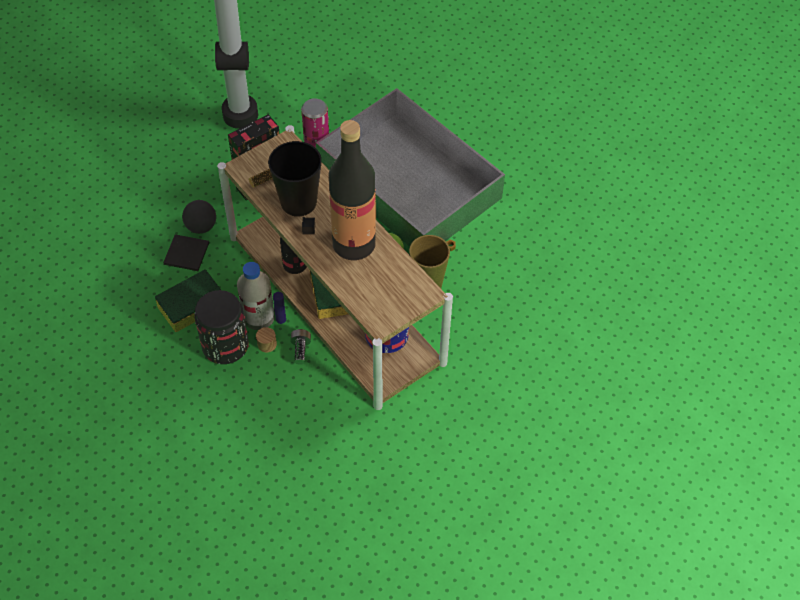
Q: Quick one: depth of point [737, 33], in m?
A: 2.7m
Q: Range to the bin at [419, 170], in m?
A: 2.5m
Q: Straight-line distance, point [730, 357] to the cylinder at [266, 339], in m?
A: 0.9m
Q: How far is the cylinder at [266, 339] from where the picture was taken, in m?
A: 2.2m
